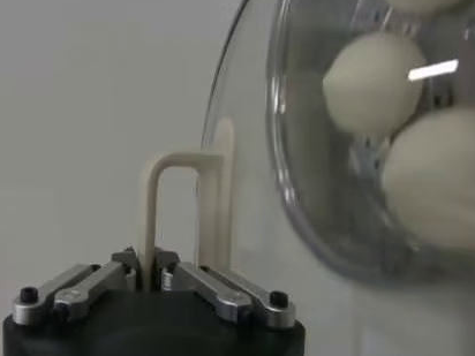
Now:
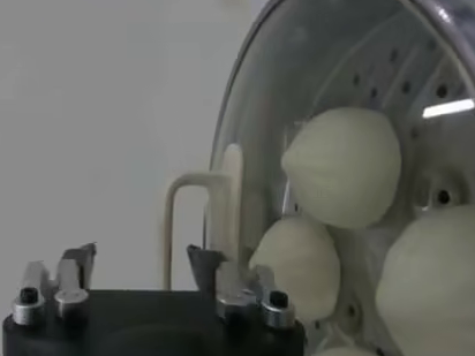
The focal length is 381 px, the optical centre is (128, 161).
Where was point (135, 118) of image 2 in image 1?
[175, 15]
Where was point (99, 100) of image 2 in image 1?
out of view
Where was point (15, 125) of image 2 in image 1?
[54, 24]
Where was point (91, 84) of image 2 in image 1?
out of view
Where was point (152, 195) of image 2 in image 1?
[194, 92]
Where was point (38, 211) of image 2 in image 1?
[79, 109]
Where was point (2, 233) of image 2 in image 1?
[44, 131]
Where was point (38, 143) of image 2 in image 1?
[78, 42]
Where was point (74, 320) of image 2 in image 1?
on the gripper
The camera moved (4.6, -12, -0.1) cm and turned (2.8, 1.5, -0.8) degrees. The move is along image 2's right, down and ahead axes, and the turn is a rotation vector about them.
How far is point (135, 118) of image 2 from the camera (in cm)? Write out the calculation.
In image 1: (175, 15)
Lens distortion: small
With the camera's turn undone = (175, 15) rotated by (-2.8, -1.5, 0.8) degrees = (166, 37)
Shift in y = 37 − 118 = -81 px
Pixels from centre = 37 − 161 = -124 px
Depth = (focal length × move down − pixels from centre × move ahead) ÷ shift = (381 × (-12) − (-124) × (-0.1)) ÷ (-81) = (-4572 − 12.4) ÷ (-81) = -4584.4 ÷ (-81) = 56.6 cm
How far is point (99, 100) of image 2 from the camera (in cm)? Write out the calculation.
In image 1: out of view, so can't triangulate
Depth ≈ 56.5 cm
